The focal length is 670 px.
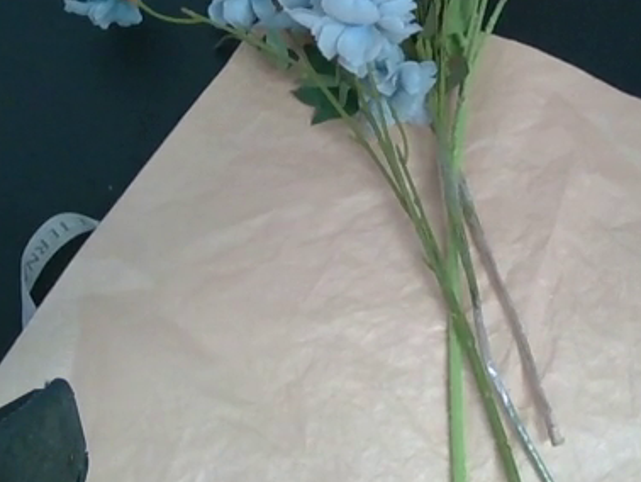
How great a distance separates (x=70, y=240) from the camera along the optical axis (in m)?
0.41

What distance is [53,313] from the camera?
387mm

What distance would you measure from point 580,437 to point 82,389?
274mm

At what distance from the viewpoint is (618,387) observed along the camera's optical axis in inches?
14.61

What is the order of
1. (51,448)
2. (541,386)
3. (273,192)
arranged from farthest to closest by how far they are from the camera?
(273,192)
(541,386)
(51,448)

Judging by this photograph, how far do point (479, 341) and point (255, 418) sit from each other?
131mm

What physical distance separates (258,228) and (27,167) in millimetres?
155

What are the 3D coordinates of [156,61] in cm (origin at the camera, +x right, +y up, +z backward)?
(-11.4, 12.6, -47.2)

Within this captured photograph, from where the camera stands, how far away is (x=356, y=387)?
37.6 centimetres

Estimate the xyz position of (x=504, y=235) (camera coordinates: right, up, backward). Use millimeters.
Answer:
(116, 4, -412)

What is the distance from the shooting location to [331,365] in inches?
15.00

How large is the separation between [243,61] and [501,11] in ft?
0.65

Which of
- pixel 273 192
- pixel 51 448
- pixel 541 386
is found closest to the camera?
pixel 51 448

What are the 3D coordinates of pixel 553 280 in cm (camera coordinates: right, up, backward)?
(14.3, -2.4, -39.8)

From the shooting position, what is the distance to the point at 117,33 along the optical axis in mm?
483

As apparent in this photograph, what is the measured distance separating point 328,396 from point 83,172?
0.21 metres

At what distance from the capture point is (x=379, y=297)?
397mm

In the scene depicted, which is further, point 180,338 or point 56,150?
point 56,150

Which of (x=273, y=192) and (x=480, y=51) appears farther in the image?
(x=480, y=51)

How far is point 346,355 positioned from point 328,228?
0.08 meters

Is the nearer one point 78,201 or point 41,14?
point 78,201

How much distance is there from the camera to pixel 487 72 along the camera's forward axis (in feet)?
1.52

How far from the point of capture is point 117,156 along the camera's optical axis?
1.450 feet
